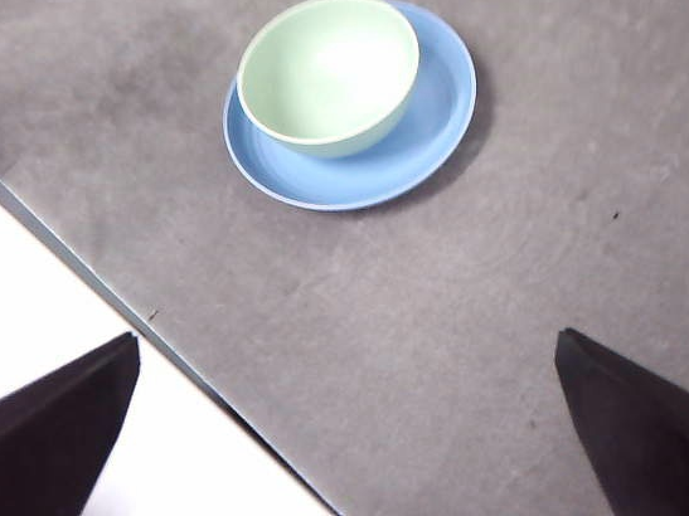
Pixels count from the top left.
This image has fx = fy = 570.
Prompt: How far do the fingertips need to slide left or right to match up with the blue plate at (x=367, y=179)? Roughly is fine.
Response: Right 14 millimetres.

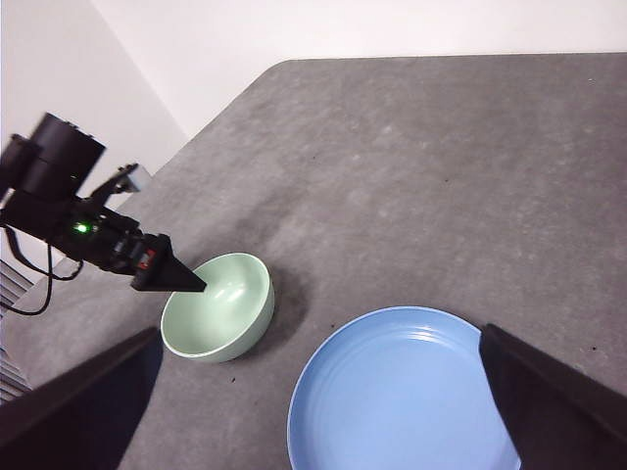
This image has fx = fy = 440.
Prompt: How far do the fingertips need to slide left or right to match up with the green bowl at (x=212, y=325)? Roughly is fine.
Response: Left 133 millimetres.

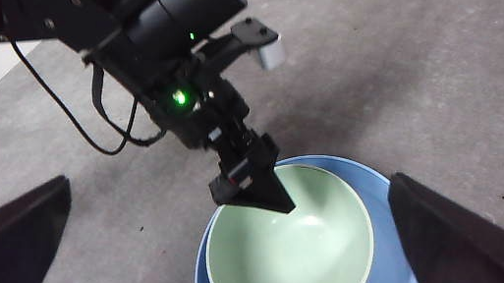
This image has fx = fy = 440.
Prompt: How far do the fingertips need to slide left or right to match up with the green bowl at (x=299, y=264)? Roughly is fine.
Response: Right 60 millimetres.

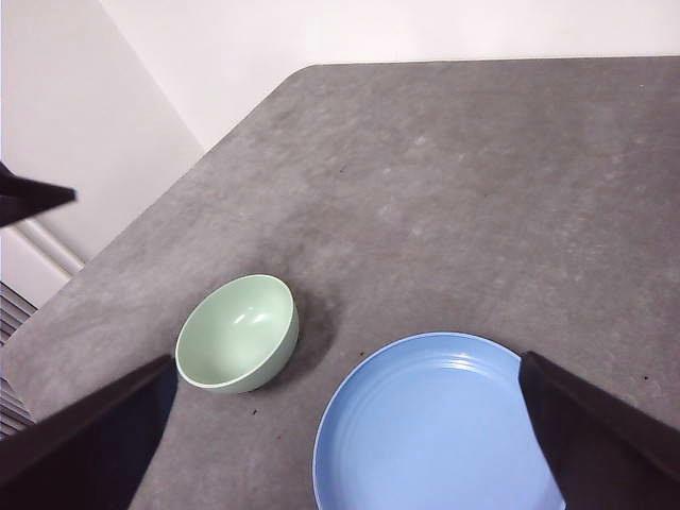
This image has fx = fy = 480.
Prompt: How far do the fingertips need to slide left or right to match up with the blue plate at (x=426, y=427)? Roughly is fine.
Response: Right 64 millimetres.

